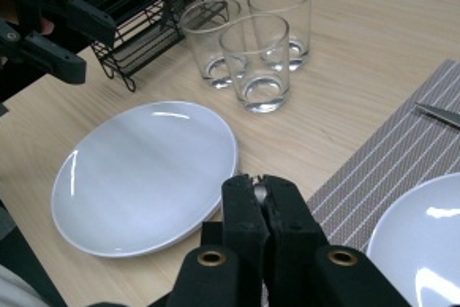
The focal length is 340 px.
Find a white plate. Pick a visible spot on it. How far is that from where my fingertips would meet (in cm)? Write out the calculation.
Where the fingertips would meet: at (252, 200), depth ~ 11.2 cm
White plate: at (143, 174), depth ~ 38.1 cm
Ahead = object depth - fingertip depth = 38.1 - 11.2 = 26.9 cm
Right of the fingertips ~ -10.0 cm
Down from the fingertips ~ -1.2 cm
Straight-line distance = sqrt(ahead**2 + right**2 + down**2) = sqrt(26.9**2 + (-10.0)**2 + (-1.2)**2) = 28.7 cm
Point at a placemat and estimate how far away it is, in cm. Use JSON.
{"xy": [414, 151], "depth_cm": 32.8}
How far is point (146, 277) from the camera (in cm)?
30.8
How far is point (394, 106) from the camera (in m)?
0.367
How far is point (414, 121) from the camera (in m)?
0.350
